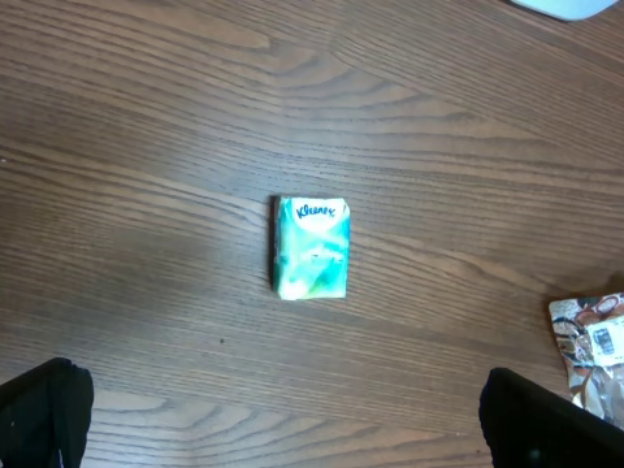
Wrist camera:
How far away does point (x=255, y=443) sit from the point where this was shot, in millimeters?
roughly 340mm

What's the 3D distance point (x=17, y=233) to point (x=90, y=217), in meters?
roughly 0.048m

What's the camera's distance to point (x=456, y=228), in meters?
roughly 0.378m

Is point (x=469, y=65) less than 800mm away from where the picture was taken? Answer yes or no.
yes

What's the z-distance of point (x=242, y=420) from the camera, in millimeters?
roughly 335mm

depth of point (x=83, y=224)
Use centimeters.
roughly 28.7cm

